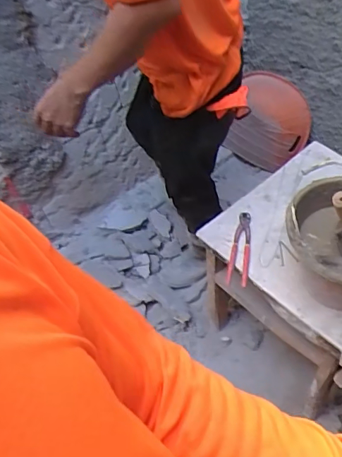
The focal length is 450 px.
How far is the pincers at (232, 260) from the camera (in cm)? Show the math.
Edges: (249, 213), (242, 286)
True size ≈ 17.9 cm
Apparent size = sqrt((249 - 242)^2 + (286 - 213)^2) = 73 px
Depth = focal length * true size / apparent size = 450 * 17.9 / 73 = 110.3 cm
